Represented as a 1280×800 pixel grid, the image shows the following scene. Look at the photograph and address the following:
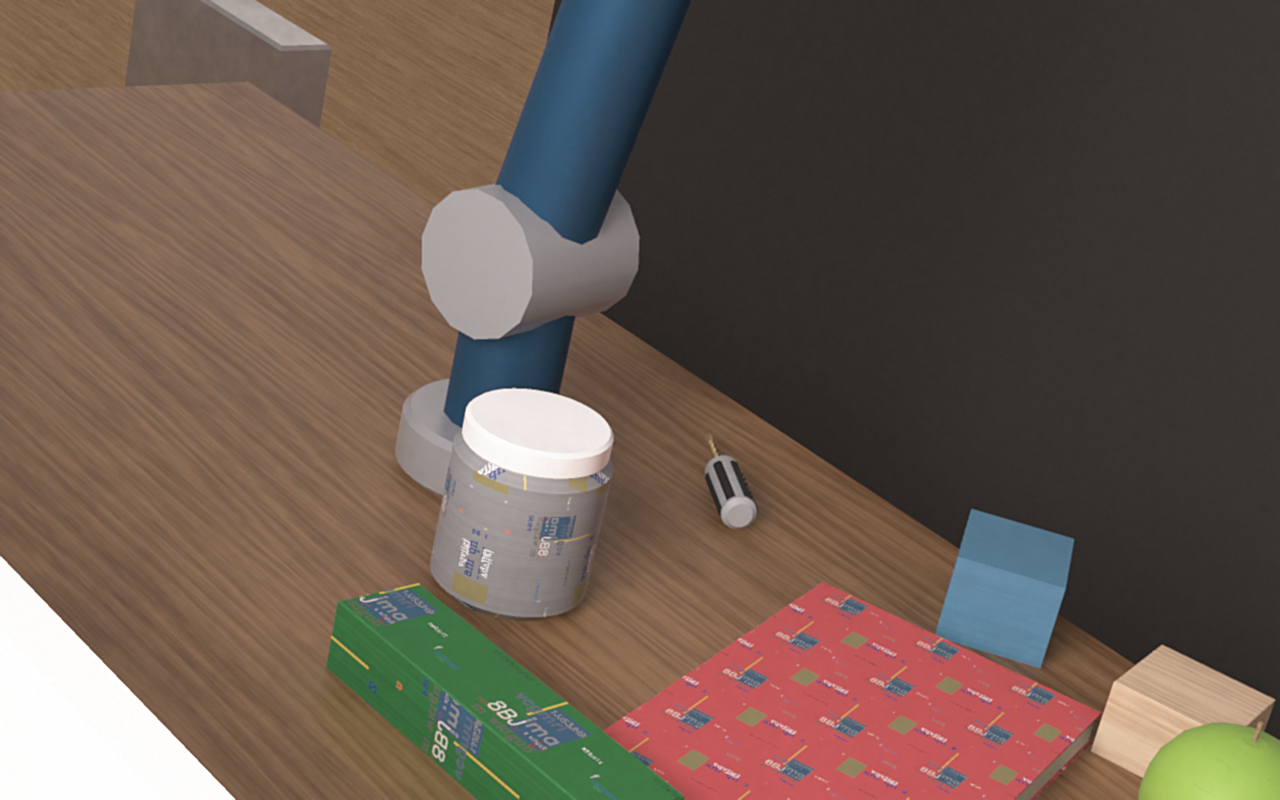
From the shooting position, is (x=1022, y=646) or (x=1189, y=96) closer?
(x=1022, y=646)

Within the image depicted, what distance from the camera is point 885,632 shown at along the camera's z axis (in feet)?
4.11

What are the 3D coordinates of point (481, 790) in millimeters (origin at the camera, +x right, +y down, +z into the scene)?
(-71, 175, 1065)

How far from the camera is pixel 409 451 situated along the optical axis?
1335mm

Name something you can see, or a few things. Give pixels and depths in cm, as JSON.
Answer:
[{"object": "screwdriver", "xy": [729, 489], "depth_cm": 136.7}, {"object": "block", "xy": [1170, 707], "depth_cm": 119.1}]

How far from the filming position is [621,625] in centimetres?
124.0

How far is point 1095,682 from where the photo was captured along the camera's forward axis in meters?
1.29

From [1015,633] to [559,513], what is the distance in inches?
10.67

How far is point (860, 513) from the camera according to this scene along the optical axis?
1.42 meters

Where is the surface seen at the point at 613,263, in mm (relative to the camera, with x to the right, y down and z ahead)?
(-15, -75, 1311)

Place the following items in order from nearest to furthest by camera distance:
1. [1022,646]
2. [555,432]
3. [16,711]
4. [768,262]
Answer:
[16,711] → [555,432] → [1022,646] → [768,262]

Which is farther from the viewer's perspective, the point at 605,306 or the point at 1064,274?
the point at 1064,274

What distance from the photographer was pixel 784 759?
111.9 centimetres

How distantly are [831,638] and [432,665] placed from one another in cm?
24.2

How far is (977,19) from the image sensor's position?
69.00 inches

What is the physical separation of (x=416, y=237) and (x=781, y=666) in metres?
0.59

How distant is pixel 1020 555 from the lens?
4.257ft

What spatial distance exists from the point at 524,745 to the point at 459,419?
1.063ft
